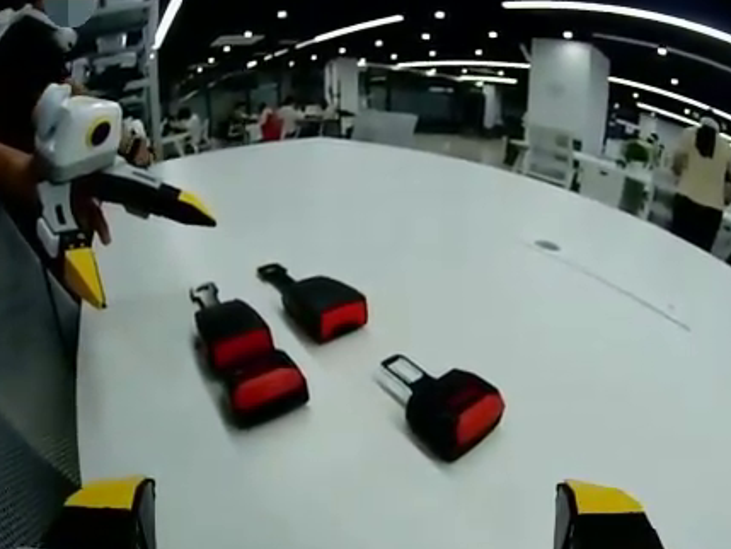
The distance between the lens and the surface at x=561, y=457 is 0.19 m.
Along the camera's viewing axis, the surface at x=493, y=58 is 5.09 m out.
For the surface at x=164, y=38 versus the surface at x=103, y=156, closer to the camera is the surface at x=103, y=156.
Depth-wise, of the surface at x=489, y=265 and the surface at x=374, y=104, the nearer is the surface at x=489, y=265.
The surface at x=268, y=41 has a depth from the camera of 5.46 m.
